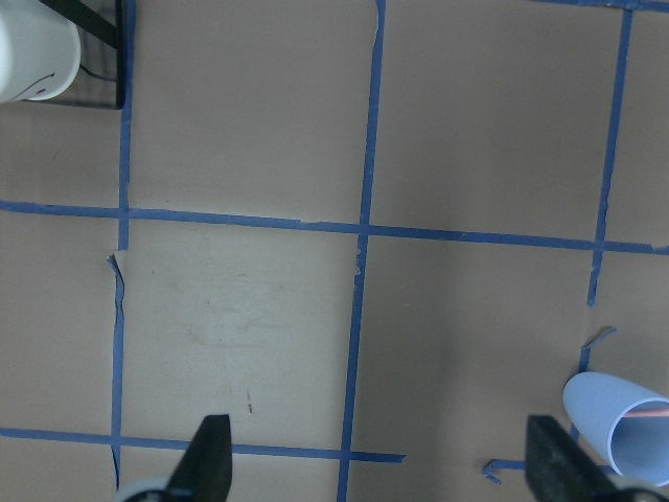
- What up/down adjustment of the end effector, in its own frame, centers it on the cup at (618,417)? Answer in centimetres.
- 10.7 centimeters down
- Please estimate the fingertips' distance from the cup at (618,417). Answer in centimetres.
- About 34.1 centimeters
